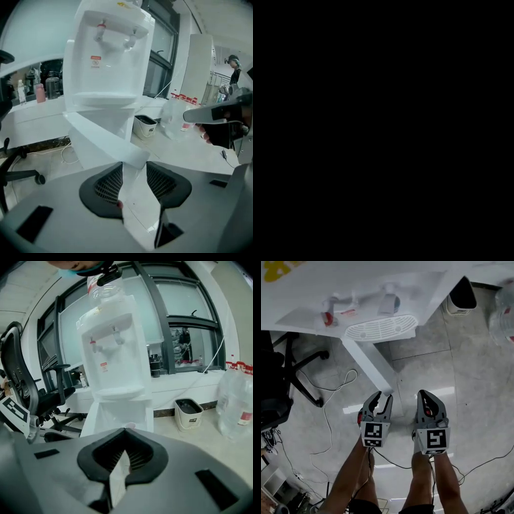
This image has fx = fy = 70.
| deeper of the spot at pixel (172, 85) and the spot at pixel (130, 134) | the spot at pixel (172, 85) |
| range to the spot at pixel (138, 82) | 27.4 centimetres |
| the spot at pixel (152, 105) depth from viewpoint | 88.4 centimetres |
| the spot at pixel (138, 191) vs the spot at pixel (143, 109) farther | the spot at pixel (143, 109) |
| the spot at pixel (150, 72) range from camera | 119.5 centimetres |
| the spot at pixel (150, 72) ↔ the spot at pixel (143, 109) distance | 93.9 centimetres |
